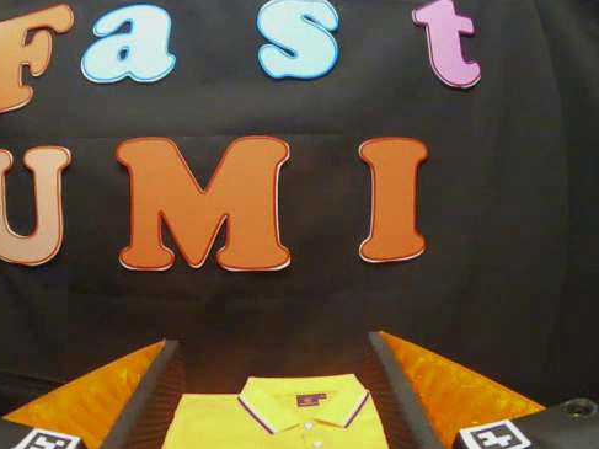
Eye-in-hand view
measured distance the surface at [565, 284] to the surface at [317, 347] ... 78cm
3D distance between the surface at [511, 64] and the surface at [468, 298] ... 80cm
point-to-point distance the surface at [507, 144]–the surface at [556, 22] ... 62cm
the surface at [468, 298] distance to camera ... 97cm
